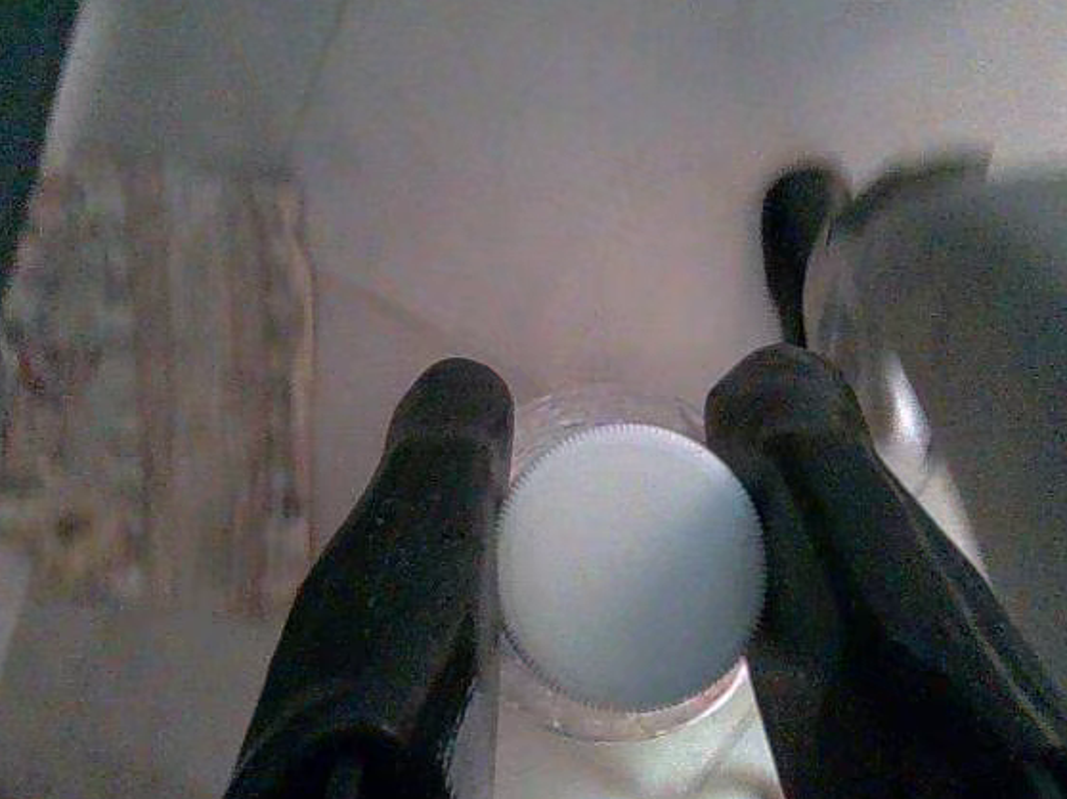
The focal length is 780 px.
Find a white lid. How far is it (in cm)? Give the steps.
Position in the image: (631, 561)
Opposite edges: (631, 425), (631, 710)
Apparent size = 710 − 425 = 285 px
True size ≈ 2.7 cm
Distance from the camera = focal length × true size / apparent size = 780 × 2.7 / 285 = 7.4 cm
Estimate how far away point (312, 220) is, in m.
0.599
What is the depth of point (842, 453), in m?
0.074
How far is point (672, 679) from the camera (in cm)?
7.3
